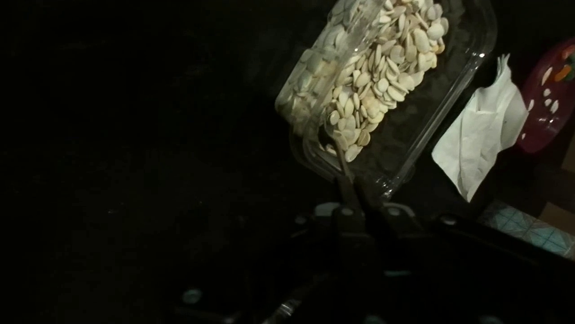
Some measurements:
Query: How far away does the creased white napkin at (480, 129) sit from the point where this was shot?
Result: Relative to the camera, the creased white napkin at (480, 129) sits at a depth of 0.449 meters.
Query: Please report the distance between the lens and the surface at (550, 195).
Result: The camera sees the surface at (550, 195) at a depth of 0.627 meters.
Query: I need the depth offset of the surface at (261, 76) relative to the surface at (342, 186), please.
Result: The surface at (261, 76) is farther from the camera than the surface at (342, 186) by 0.101 meters.
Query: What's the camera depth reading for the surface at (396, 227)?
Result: Along the camera's viewing axis, the surface at (396, 227) is 0.116 meters out.
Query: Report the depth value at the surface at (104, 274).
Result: The z-distance from the camera to the surface at (104, 274) is 0.251 meters.
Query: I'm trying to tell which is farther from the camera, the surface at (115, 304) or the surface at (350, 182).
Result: Measured from the camera, the farther of the surface at (115, 304) and the surface at (350, 182) is the surface at (115, 304).
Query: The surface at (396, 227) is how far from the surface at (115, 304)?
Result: The estimated distance from the surface at (396, 227) to the surface at (115, 304) is 0.251 meters.
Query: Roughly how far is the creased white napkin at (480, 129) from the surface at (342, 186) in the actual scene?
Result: The creased white napkin at (480, 129) and the surface at (342, 186) sit about 0.381 meters from each other.
